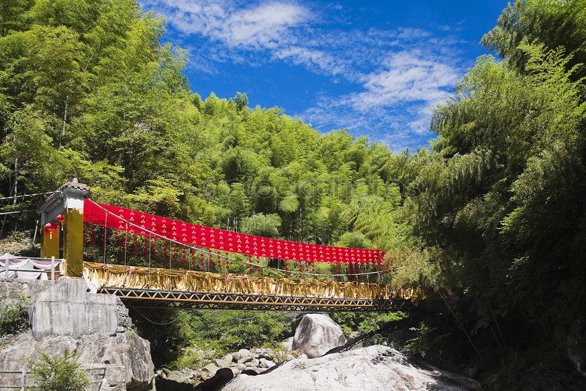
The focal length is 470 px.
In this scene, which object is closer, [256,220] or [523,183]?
[523,183]

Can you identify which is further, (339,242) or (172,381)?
(339,242)

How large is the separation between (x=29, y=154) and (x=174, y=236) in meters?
3.53

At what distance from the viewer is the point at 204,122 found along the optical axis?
691 inches

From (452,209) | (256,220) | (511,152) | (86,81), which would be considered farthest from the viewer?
(256,220)

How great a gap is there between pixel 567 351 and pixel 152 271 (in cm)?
647

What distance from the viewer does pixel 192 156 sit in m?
14.3

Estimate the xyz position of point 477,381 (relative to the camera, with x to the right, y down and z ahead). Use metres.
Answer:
(3.35, 3.38, 8.45)

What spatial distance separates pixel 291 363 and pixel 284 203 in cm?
667

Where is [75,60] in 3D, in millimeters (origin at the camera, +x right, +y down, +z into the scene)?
(-5428, -3381, 11816)

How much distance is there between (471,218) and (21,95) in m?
10.1

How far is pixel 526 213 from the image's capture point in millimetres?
5774

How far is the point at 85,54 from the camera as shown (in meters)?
12.5

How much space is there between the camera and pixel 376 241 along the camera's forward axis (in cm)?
1480

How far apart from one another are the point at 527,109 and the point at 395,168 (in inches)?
112

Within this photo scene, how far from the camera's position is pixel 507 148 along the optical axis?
722 centimetres

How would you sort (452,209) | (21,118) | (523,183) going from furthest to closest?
(21,118)
(452,209)
(523,183)

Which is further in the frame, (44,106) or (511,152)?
(44,106)

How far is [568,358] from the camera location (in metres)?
6.52

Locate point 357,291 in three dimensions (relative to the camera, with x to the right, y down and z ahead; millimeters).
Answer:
(1479, 2205, 10707)

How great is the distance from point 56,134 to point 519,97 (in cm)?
949

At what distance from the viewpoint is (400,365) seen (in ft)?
30.1

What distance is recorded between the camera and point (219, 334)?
15.3 meters
